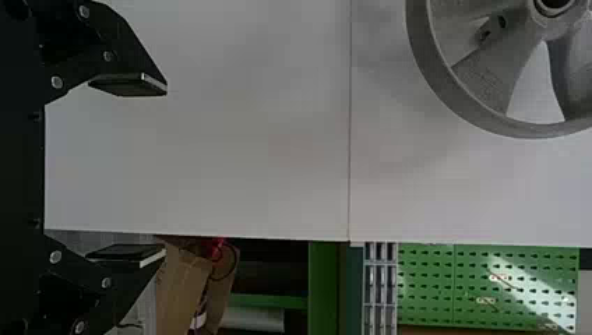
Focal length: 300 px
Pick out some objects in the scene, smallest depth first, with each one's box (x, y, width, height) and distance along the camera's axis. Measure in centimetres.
brown cardboard box: [156, 239, 58, 96], 80.1 cm
brown cardboard box: [204, 244, 36, 91], 95.1 cm
green metal shelf: [230, 293, 79, 18], 118.6 cm
green perforated panel: [398, 244, 181, 90], 126.7 cm

